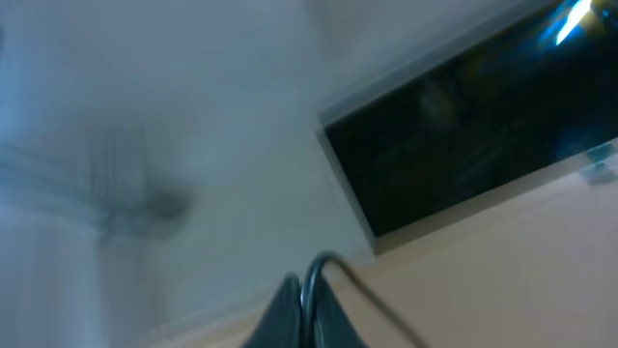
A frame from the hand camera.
Estimate how far from the lens the point at (201, 147) is. Reply in plain English. -> Maybe 2.02 metres.
I want to know how far the point at (323, 184) is from the camera. Reply in plain English. -> Roughly 2.30 metres.
Compare the depth of the point at (99, 106) and the point at (271, 104); which is closer to the camera? Reply in plain English. -> The point at (99, 106) is nearer.
camera to the point at (508, 72) distance pls
Reply in plain English. -> 2.08 metres or so.
What depth does the camera see the point at (461, 135) at? Reply in plain English. -> It's 2.06 metres away.
Range to the point at (536, 65)? Reply in plain English. -> Its depth is about 2.03 metres.
